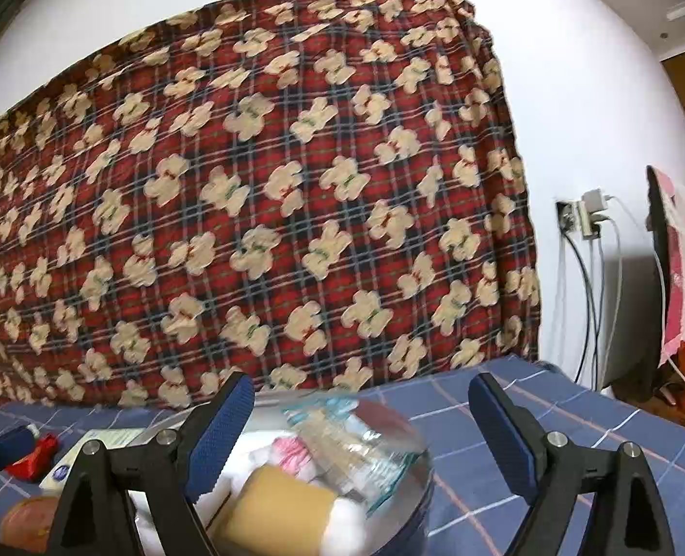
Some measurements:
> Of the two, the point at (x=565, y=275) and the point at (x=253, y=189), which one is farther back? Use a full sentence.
From the camera's viewpoint, the farther of the point at (x=565, y=275) and the point at (x=253, y=189) is the point at (x=565, y=275).
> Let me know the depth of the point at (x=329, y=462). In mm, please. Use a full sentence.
The camera is separated from the point at (x=329, y=462) by 208 millimeters.
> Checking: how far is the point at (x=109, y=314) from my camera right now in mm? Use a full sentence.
The distance between the camera and the point at (x=109, y=314) comes out to 366 millimeters.
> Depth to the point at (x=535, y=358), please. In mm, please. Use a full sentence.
The depth of the point at (x=535, y=358) is 478 millimeters.
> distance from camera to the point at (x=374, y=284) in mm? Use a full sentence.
The camera sees the point at (x=374, y=284) at a depth of 452 millimeters.
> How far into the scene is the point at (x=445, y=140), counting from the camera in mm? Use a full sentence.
The point at (x=445, y=140) sits 469 millimeters from the camera.
